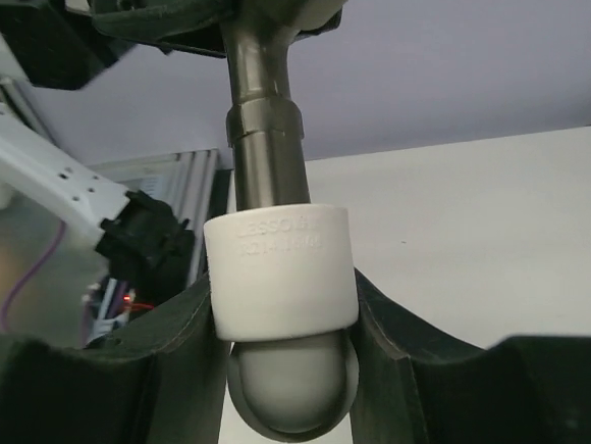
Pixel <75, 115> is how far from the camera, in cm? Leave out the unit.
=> 70.4
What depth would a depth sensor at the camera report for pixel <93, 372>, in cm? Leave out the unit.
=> 4.5
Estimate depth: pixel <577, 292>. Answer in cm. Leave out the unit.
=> 46.5
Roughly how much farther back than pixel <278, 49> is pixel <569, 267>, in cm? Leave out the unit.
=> 38.4
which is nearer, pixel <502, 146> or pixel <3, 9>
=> pixel <3, 9>
